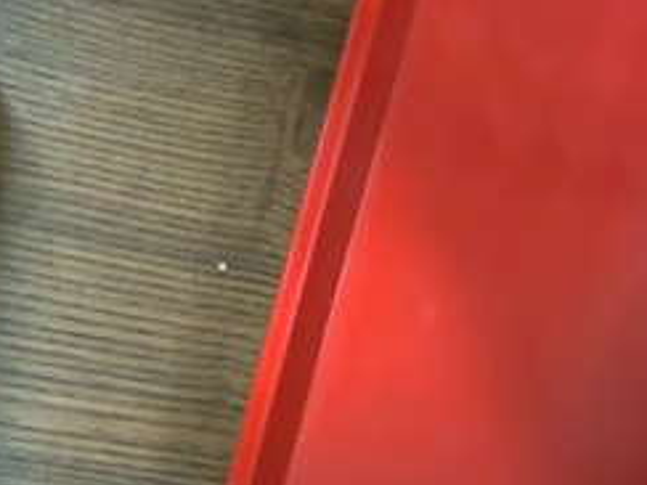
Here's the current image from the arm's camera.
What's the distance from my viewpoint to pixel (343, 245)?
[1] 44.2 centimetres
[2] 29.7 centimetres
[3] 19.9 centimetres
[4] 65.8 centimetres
[3] 19.9 centimetres

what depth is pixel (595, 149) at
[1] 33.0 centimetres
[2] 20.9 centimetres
[2] 20.9 centimetres

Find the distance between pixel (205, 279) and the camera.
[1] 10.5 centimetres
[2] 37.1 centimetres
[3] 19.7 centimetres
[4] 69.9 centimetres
[3] 19.7 centimetres

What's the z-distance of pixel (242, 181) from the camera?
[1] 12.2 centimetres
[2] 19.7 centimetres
[2] 19.7 centimetres

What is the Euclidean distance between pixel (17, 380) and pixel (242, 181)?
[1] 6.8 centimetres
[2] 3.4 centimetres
[1] 6.8 centimetres

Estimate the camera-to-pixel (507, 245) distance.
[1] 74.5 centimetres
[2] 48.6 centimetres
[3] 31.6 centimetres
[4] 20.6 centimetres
[4] 20.6 centimetres

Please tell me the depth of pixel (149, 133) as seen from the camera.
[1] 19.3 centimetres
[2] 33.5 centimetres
[1] 19.3 centimetres

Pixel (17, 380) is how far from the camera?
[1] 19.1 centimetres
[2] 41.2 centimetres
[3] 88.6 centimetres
[1] 19.1 centimetres

